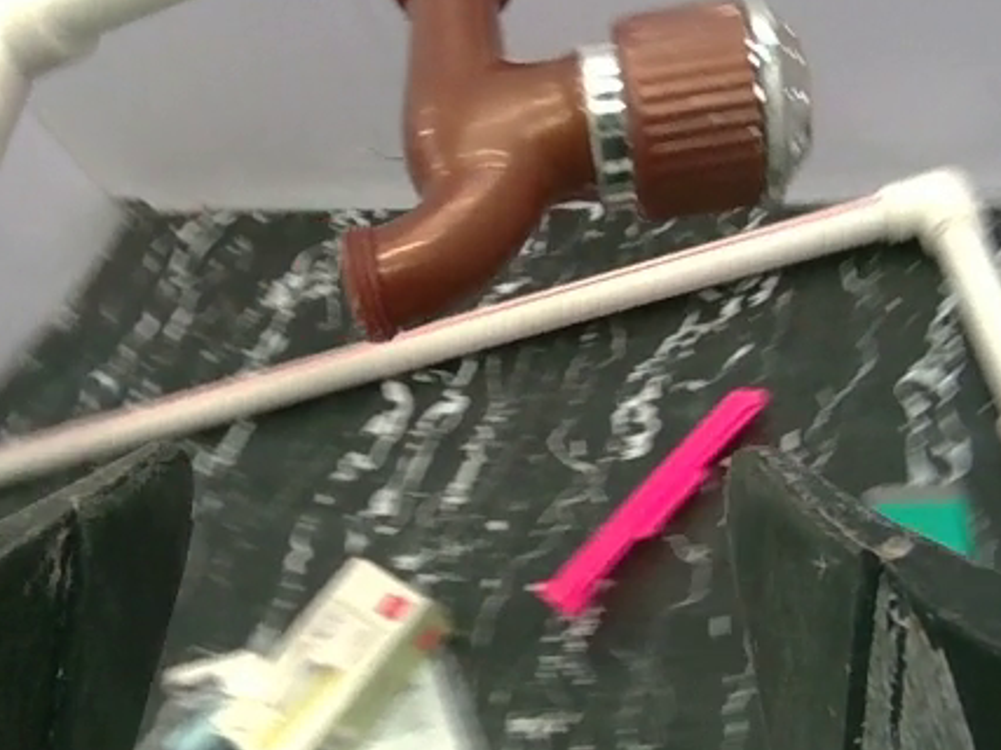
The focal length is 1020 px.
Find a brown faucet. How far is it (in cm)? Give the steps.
Position in the image: (655, 123)
Opposite edges: (406, 113), (790, 175)
Apparent size = √((790 − 406)² + (175 − 113)²) = 389 px
Actual size ≈ 6.7 cm
Distance = focal length × actual size ÷ apparent size = 1020 × 6.7 ÷ 389 = 17.6 cm
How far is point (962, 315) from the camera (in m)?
0.554
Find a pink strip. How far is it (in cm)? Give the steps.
Position in the image: (641, 521)
Opposite edges: (553, 606), (766, 391)
Apparent size = √((766 − 553)² + (606 − 391)²) = 303 px
Actual size ≈ 16.3 cm
Distance = focal length × actual size ÷ apparent size = 1020 × 16.3 ÷ 303 = 54.9 cm
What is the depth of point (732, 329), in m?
0.606
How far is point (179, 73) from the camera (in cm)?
81.2
